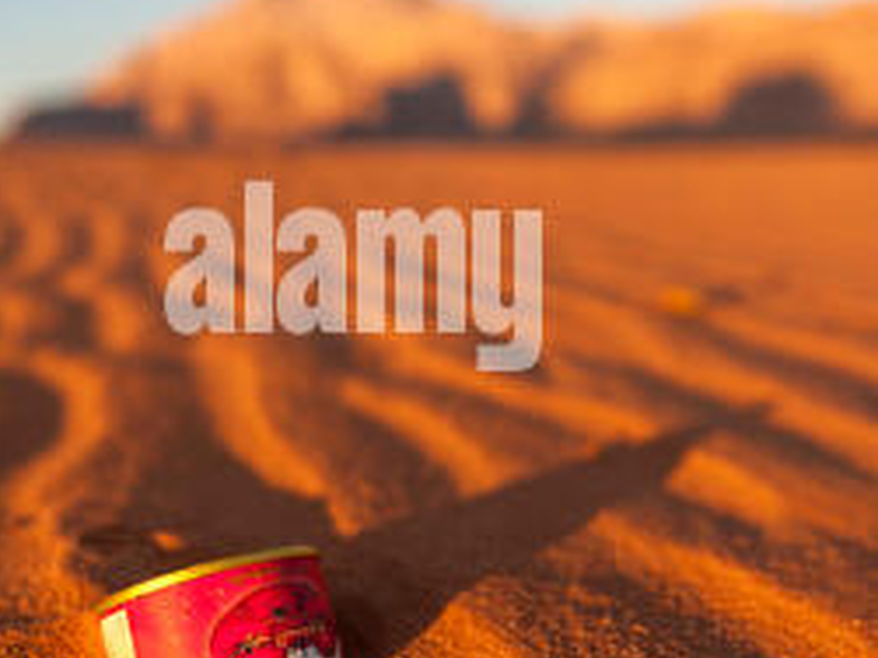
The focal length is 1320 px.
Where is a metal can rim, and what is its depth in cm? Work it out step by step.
Location: (197, 572)
Edges: (96, 603), (313, 547)
Apparent size = sqrt((313 - 96)^2 + (603 - 547)^2) = 224 px
True size: about 5.5 cm
Depth = focal length * true size / apparent size = 1320 * 5.5 / 224 = 32.4 cm
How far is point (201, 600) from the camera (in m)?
0.321
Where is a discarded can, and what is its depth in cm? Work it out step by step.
Location: (229, 645)
Edges: (106, 649), (337, 642)
Apparent size = sqrt((337 - 106)^2 + (649 - 642)^2) = 231 px
True size: about 5.6 cm
Depth = focal length * true size / apparent size = 1320 * 5.6 / 231 = 32.0 cm
